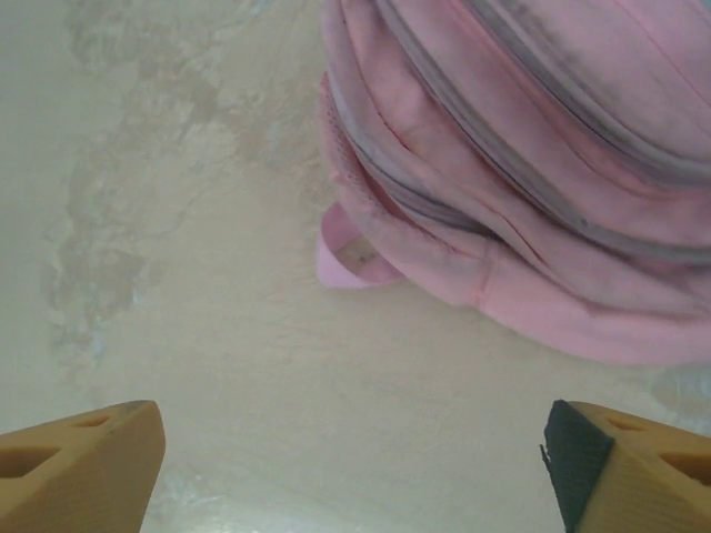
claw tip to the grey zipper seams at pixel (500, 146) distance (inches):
5.7
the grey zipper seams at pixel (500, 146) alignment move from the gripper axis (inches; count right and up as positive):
2.5, 1.3
